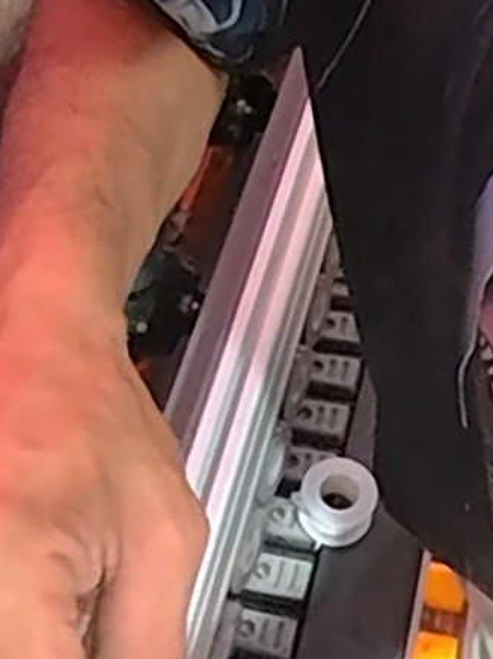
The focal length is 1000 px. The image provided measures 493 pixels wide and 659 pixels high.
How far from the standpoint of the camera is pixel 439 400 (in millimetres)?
707

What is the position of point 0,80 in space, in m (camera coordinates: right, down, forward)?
(-0.207, -0.211, 0.866)

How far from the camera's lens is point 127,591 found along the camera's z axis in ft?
0.820

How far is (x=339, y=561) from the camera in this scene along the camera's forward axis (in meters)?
0.640

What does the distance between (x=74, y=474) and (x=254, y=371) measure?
337mm

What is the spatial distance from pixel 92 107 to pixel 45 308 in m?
0.102

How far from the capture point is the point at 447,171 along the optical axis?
0.704 metres

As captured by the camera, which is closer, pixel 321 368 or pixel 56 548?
pixel 56 548

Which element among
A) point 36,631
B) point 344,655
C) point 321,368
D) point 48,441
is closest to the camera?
point 36,631

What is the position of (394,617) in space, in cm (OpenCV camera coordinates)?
(9.2, 17.9, 61.7)

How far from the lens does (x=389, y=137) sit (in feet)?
2.245

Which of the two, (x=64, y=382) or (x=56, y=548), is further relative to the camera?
(x=64, y=382)

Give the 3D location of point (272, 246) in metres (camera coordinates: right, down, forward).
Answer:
(0.016, -0.051, 0.612)

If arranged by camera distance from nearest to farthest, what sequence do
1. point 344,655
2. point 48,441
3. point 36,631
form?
point 36,631 < point 48,441 < point 344,655

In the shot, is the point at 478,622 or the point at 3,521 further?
the point at 478,622

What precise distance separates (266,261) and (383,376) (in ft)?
0.506

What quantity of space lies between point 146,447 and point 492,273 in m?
0.112

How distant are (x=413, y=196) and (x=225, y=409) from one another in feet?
0.773

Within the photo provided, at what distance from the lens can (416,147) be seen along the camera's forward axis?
2.271ft

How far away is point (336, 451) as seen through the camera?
684 mm

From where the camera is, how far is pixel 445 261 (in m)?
0.712

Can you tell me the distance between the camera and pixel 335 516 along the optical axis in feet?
2.078

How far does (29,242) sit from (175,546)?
0.106 metres
